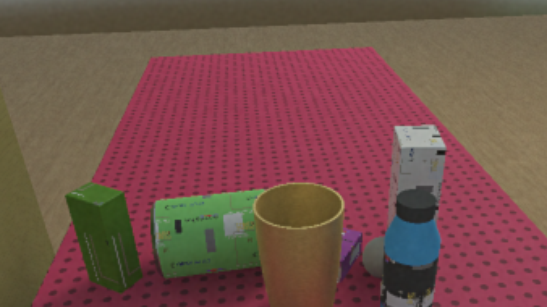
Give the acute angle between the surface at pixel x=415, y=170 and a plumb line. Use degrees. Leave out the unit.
0

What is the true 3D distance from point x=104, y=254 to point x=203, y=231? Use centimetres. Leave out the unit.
9.0

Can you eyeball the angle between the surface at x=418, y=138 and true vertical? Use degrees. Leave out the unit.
90

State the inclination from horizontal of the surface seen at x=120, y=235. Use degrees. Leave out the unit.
90

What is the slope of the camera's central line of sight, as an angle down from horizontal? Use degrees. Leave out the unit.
25

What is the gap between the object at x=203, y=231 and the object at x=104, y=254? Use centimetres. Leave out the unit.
1.8

